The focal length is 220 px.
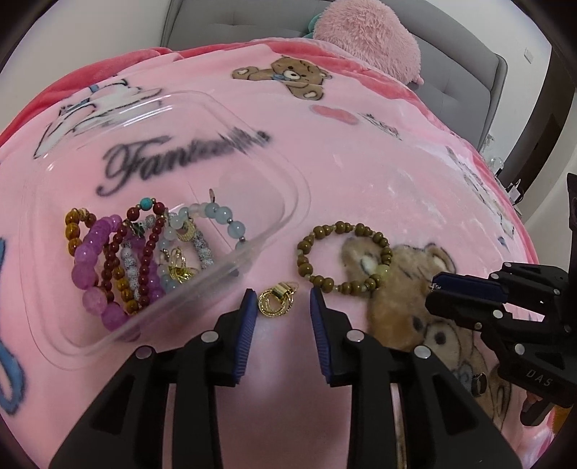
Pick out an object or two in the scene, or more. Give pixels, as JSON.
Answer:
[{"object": "brown bead bracelet", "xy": [343, 256]}, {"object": "gold ring charm", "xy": [276, 301]}, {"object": "fluffy pink cushion", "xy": [368, 40]}, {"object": "clear plastic box", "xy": [285, 202]}]

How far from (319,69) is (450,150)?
0.390 meters

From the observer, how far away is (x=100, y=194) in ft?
0.398

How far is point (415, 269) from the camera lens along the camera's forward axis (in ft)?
0.517

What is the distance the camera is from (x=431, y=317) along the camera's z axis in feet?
0.432

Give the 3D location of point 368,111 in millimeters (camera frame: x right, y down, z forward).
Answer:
(175, -278, 386)

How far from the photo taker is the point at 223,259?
126 mm

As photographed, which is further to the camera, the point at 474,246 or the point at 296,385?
the point at 474,246

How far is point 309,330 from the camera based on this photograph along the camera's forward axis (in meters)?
0.113

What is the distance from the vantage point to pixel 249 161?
0.177 m

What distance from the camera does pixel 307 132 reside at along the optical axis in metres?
0.226

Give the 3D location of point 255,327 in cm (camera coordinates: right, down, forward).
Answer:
(-1.5, 4.4, 10.9)

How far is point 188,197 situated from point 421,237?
7.99 inches

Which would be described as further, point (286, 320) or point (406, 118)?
point (406, 118)

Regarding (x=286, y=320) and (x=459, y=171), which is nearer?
(x=286, y=320)

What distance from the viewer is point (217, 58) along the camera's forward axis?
1.101 ft

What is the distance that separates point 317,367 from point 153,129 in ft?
0.773

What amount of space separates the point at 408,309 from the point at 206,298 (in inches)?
5.16
